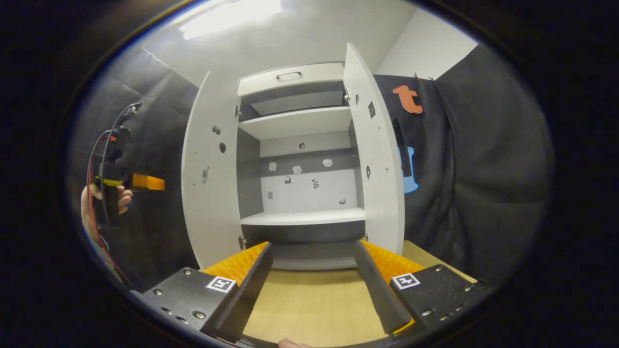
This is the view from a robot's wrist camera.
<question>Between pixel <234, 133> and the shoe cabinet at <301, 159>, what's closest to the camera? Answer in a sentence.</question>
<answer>Between pixel <234, 133> and the shoe cabinet at <301, 159>, the one more in the foreground is pixel <234, 133>.</answer>
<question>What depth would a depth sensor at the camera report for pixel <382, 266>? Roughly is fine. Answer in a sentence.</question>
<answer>Looking through the camera, pixel <382, 266> is about 9 cm away.</answer>
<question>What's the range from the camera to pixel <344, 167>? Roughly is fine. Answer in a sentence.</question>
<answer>Pixel <344, 167> sits 80 cm from the camera.</answer>
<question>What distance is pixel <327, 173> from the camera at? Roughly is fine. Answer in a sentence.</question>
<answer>The depth of pixel <327, 173> is 81 cm.</answer>
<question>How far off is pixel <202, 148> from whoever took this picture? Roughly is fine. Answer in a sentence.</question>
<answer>Looking through the camera, pixel <202, 148> is about 37 cm away.</answer>
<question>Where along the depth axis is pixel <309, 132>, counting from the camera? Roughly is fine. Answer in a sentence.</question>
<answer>Pixel <309, 132> appears at a camera distance of 78 cm.</answer>
